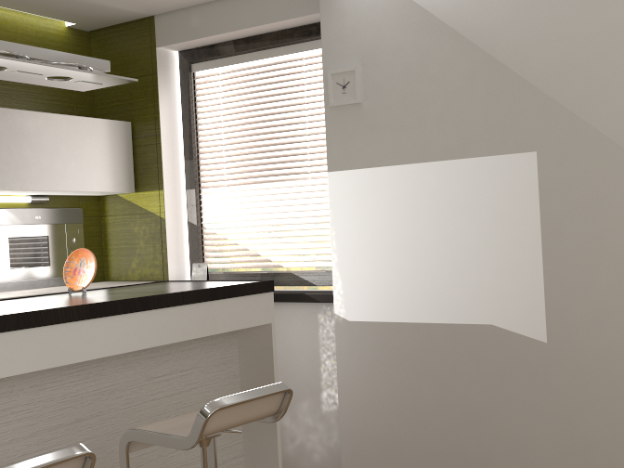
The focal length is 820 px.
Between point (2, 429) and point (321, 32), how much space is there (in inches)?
95.7

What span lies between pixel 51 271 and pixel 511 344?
2.78 m

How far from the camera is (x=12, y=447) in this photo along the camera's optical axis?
112 inches

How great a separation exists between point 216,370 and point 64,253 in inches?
69.3

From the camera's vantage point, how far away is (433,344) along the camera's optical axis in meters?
3.89

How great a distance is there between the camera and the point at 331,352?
4.36 metres

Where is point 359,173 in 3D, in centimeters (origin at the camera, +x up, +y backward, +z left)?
(30, -409, -24)

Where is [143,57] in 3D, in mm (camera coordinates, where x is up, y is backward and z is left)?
(1066, -5044, 1015)

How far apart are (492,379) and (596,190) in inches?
38.2

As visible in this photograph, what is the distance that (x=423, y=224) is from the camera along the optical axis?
3900 millimetres

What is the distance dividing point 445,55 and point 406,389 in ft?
5.25

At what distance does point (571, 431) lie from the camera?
3.53 m

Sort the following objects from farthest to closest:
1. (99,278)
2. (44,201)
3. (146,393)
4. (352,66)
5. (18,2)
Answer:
(99,278), (44,201), (18,2), (352,66), (146,393)

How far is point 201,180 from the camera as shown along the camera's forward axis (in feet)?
16.7

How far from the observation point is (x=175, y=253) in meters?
5.05

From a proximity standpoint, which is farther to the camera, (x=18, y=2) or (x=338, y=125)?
(x=18, y=2)

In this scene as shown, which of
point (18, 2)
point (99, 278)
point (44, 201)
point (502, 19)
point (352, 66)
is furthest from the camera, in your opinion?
point (99, 278)

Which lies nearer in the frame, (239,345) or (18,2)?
(239,345)

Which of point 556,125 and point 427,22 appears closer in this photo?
point 556,125

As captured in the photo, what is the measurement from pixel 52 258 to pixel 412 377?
92.0 inches

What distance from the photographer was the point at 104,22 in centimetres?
509

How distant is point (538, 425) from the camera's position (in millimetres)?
3610

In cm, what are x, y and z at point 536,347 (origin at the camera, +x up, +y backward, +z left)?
(-50, -360, -99)
